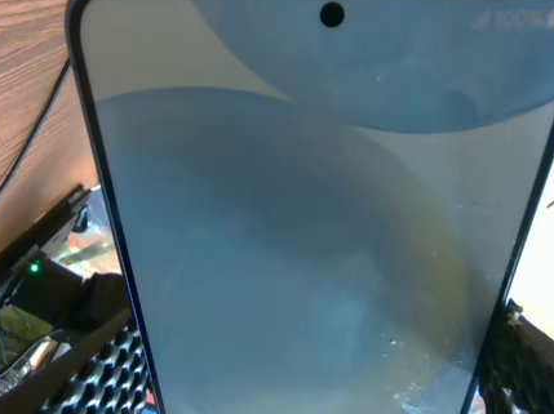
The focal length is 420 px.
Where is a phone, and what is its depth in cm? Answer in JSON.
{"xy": [327, 108], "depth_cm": 6.8}
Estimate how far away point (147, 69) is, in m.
0.065
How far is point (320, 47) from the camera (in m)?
0.064
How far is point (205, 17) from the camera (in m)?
0.062
